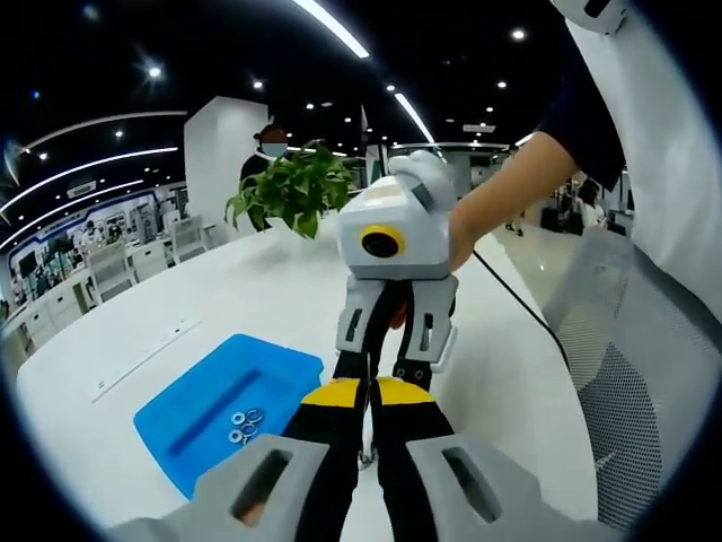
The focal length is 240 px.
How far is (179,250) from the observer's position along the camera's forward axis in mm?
2042

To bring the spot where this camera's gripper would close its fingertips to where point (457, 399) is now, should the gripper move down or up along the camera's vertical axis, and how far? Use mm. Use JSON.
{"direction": "down", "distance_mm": 63}

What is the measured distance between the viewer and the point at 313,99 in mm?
3263

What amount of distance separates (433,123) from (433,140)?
730mm

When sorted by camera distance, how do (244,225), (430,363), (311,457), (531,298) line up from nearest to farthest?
(311,457) < (430,363) < (531,298) < (244,225)

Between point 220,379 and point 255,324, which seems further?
point 255,324

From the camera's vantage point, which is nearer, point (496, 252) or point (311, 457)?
point (311, 457)

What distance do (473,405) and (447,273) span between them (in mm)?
134

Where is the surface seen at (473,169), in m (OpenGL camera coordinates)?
(2.641, 2.518, -5.075)

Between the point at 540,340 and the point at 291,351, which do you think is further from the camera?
the point at 540,340

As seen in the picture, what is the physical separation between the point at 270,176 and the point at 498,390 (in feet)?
2.248

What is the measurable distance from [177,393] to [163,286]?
0.608 m

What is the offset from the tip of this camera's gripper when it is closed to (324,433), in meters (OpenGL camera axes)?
(-0.017, 0.008, 0.053)

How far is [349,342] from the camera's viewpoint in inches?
6.46

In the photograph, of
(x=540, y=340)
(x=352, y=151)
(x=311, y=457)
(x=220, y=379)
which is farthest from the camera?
(x=352, y=151)

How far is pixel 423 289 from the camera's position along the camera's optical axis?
0.163 meters

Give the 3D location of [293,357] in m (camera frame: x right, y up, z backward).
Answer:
(-0.067, -0.079, -0.204)

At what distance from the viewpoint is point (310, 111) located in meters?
3.635

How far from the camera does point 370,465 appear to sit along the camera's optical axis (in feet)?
0.456

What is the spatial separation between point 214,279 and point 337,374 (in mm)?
575

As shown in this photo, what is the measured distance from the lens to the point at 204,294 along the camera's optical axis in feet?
1.546

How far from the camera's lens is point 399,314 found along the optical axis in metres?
0.199

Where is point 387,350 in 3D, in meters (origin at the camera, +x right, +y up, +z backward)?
(0.026, -0.095, -0.279)

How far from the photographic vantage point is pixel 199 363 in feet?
0.599

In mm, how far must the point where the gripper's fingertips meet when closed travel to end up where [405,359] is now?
33

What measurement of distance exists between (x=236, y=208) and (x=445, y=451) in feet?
2.199

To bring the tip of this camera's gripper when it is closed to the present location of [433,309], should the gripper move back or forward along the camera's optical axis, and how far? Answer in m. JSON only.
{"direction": "forward", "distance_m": 0.038}
